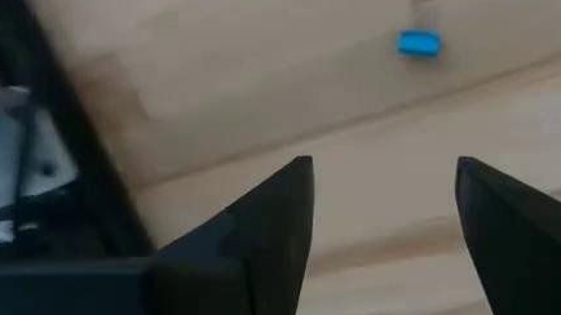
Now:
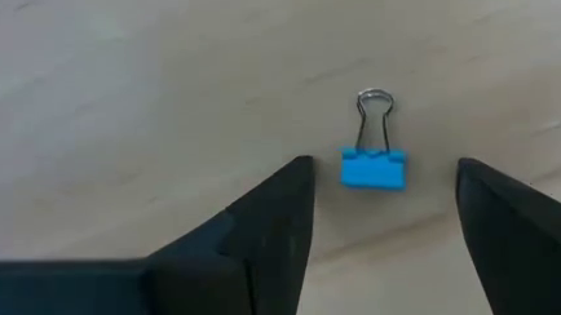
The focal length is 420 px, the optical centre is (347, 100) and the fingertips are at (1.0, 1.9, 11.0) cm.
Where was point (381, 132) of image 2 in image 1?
[431, 18]
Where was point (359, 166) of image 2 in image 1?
[411, 40]
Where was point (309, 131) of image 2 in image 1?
[378, 17]
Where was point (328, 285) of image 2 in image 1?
[383, 138]
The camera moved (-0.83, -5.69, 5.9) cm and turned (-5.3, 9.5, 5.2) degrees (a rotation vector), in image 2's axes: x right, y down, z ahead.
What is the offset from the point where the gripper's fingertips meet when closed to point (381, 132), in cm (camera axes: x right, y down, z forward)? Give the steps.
In image 1: (431, 18)
Lens distortion: small
With the camera's turn undone = (431, 18) rotated by (5.3, -9.5, -5.2) degrees = (352, -26)
Disparity in y = -26 - 132 = -158 px
Pixels from centre = -26 - 100 = -126 px
Depth = (focal length * move down - pixels from centre * move ahead) / disparity = (420 * (-5.69) - (-126) * 5.9) / (-158) = (-2389.8 - (-743.4)) / (-158) = -1646.4 / (-158) = 10.4 cm
Right of the camera = (x - centre x) * depth / focal length = (381 - 347) * 10.4 / 420 = 0.8 cm
Down from the camera = (y - centre y) * depth / focal length = (132 - 100) * 10.4 / 420 = 0.8 cm
Offset = (right, down, depth) - fingertips = (0.8, 0.8, 10.4) - (1.0, 1.9, 11.0) = (-0.2, -1.1, -0.6) cm
Between the fingers? maybe
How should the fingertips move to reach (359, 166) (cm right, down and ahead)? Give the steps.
In image 1: (411, 40)
Lens distortion: small
With the camera's turn undone = (411, 40) rotated by (5.3, -9.5, -5.2) degrees = (334, -2)
Disparity in y = -2 - 166 = -168 px
Pixels from centre = -2 - 100 = -102 px
Depth = (focal length * move down - pixels from centre * move ahead) / disparity = (420 * (-5.69) - (-102) * 5.9) / (-168) = (-2389.8 - (-601.8)) / (-168) = -1788 / (-168) = 10.6 cm
Right of the camera = (x - centre x) * depth / focal length = (359 - 347) * 10.6 / 420 = 0.3 cm
Down from the camera = (y - centre y) * depth / focal length = (166 - 100) * 10.6 / 420 = 1.7 cm
Offset = (right, down, depth) - fingertips = (0.3, 1.7, 10.6) - (1.0, 1.9, 11.0) = (-0.7, -0.2, -0.4) cm
Between the fingers? yes
